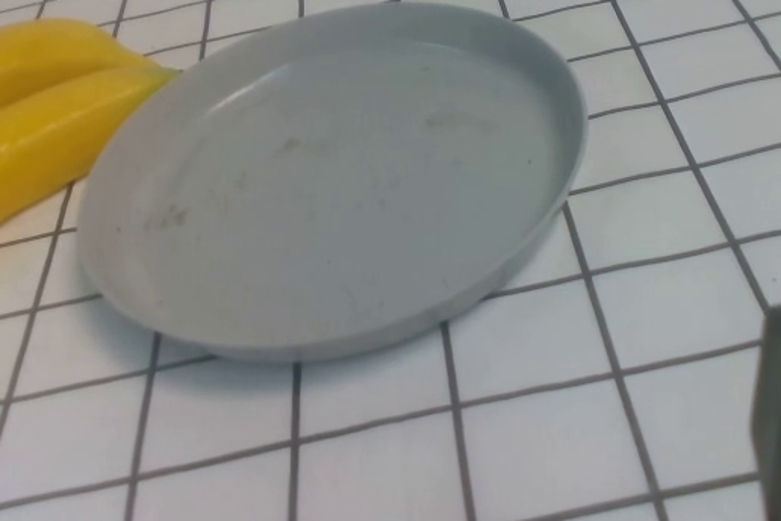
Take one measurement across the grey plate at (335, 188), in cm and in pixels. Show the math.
True size: about 18.7 cm
Edges: (81, 264), (583, 107)
Size in pixels = sqrt((583 - 81)^2 + (264 - 107)^2) = 526 px
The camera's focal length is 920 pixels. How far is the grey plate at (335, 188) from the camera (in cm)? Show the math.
Distance = focal length * true size / size in pixels = 920 * 18.7 / 526 = 32.7 cm
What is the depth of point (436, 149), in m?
0.359
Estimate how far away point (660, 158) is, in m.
0.339
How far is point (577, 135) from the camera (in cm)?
33.4
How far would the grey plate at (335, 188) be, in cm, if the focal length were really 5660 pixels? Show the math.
Distance = focal length * true size / size in pixels = 5660 * 18.7 / 526 = 201.2 cm
